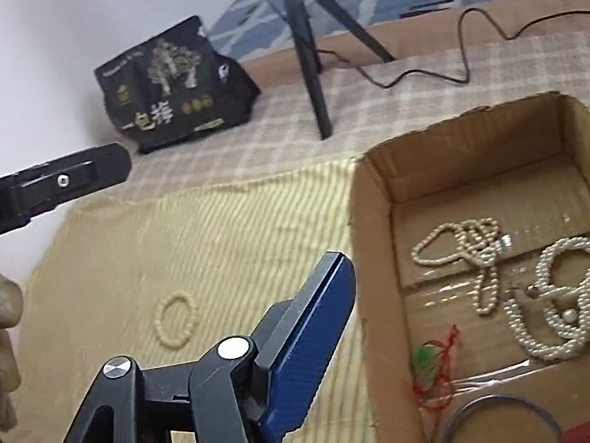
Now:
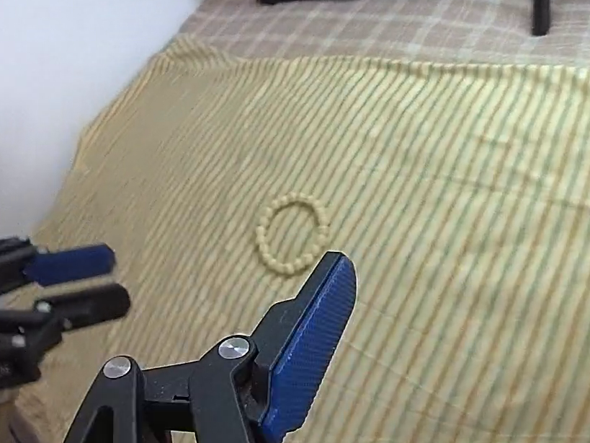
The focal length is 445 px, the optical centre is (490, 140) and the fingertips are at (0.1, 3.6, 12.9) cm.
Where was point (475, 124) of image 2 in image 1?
[276, 218]
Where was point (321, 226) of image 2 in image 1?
[192, 311]
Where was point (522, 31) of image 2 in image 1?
[313, 139]
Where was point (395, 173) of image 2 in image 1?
[232, 265]
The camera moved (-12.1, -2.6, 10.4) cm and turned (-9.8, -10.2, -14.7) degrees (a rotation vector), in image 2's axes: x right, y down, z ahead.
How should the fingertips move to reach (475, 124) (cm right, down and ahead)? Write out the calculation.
Same point in image 1: (276, 218)
Lens distortion: too large to triangulate
Depth by eye: about 30.0 cm
Right of the camera = (x - centre x) * depth / focal length = (475 - 490) * 30.0 / 445 = -1.0 cm
Down from the camera = (y - centre y) * depth / focal length = (124 - 140) * 30.0 / 445 = -1.1 cm
From the fingertips = (right, down, depth) - fingertips = (-1.0, -1.1, 30.0) - (0.1, 3.6, 12.9) = (-1.1, -4.7, 17.1) cm
If I closed now, would that point be between the fingertips? no
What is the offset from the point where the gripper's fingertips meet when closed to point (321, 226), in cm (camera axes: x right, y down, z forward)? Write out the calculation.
Same point in image 1: (192, 311)
Lens distortion: too large to triangulate
Depth by eye: about 26.8 cm
Right of the camera: about -10.9 cm
Down from the camera: about 5.5 cm
From the fingertips = (right, down, depth) - fingertips = (-10.9, 5.5, 26.8) - (0.1, 3.6, 12.9) = (-11.0, 1.9, 13.9) cm
If I closed now, would that point be between the fingertips? no
